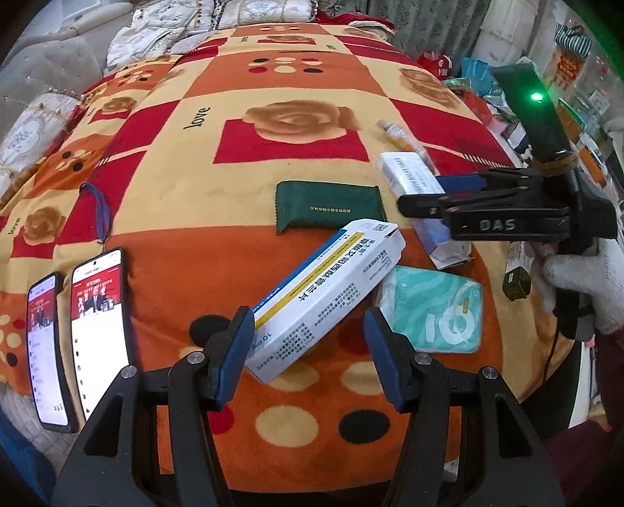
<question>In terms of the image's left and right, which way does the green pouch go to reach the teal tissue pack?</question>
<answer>Right.</answer>
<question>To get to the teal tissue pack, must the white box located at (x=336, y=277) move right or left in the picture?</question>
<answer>Right.</answer>
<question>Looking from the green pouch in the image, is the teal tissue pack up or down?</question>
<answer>Down.</answer>
